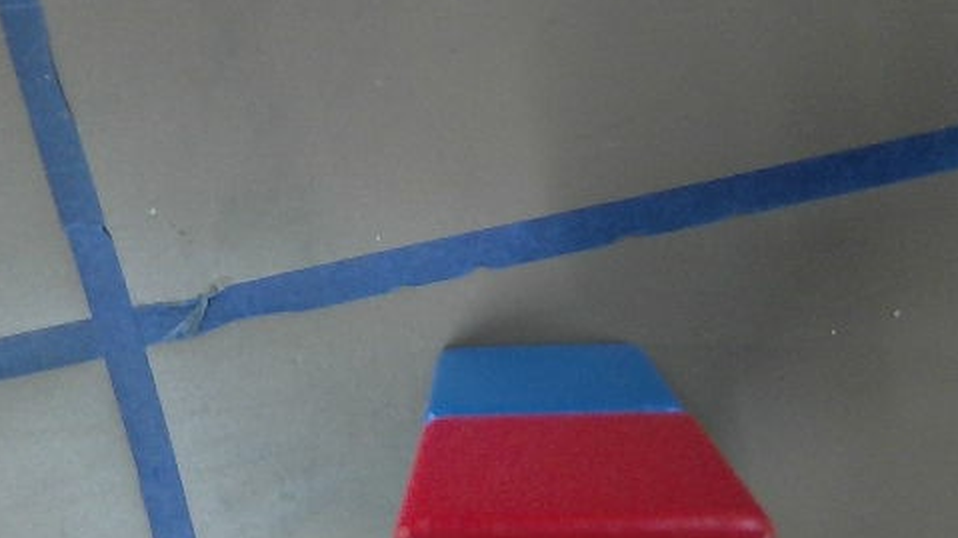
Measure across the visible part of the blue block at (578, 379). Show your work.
Actual span ~ 4.7 cm
Edges: (433, 385), (661, 376)
Span in the image = sqrt((661 - 433)**2 + (385 - 376)**2) = 228 px
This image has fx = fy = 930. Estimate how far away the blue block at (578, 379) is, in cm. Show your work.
Depth = focal length * actual span / span in the image = 930 * 4.7 / 228 = 19.2 cm
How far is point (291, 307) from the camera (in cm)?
22.0
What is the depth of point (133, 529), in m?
0.228
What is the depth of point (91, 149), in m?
0.213
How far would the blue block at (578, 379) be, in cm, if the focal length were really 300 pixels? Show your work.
Depth = focal length * actual span / span in the image = 300 * 4.7 / 228 = 6.2 cm
